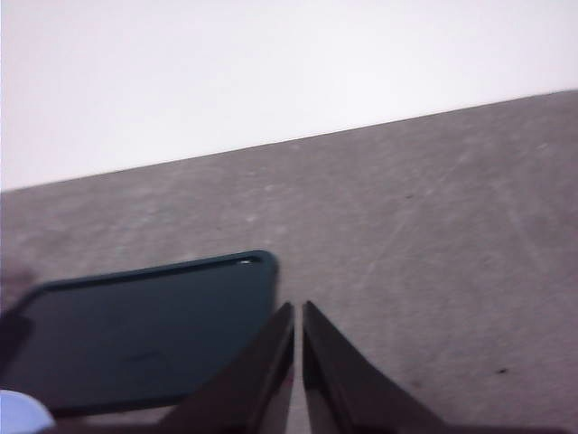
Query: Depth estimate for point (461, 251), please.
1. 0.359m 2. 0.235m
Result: 1. 0.359m
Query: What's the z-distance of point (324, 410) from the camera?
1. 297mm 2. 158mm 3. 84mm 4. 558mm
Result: 3. 84mm
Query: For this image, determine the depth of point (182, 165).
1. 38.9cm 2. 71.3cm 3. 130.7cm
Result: 2. 71.3cm
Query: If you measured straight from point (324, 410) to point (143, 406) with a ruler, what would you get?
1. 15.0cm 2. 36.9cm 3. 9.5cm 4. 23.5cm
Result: 4. 23.5cm
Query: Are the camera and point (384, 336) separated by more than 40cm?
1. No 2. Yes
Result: 1. No
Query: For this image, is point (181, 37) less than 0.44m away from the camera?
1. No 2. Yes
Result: 1. No
